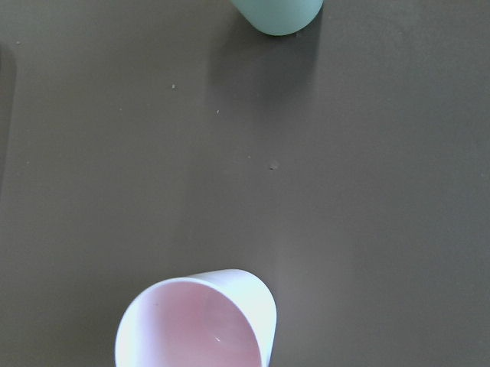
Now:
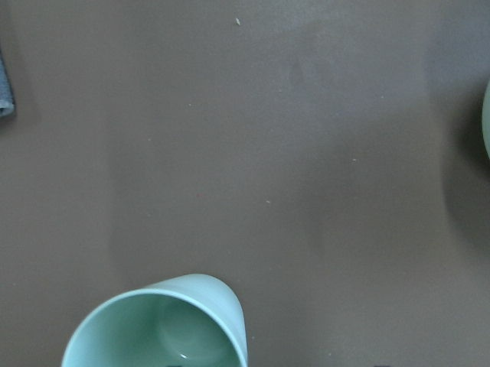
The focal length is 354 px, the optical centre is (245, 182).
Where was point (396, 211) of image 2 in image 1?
out of view
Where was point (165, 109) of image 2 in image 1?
out of view
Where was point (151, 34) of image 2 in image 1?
out of view
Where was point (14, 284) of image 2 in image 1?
out of view
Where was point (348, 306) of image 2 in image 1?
out of view
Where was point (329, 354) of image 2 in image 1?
[400, 31]
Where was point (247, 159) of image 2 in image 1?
out of view
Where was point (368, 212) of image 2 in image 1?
out of view
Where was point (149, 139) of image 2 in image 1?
out of view
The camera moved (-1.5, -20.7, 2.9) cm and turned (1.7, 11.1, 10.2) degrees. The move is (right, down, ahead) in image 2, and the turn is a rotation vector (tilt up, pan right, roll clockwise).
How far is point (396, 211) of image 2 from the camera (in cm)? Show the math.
Match in image 1: out of view, so can't triangulate
Depth by eye ~ 21.6 cm
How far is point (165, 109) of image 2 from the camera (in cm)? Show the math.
Match in image 1: out of view, so can't triangulate
Depth by eye ~ 23.3 cm
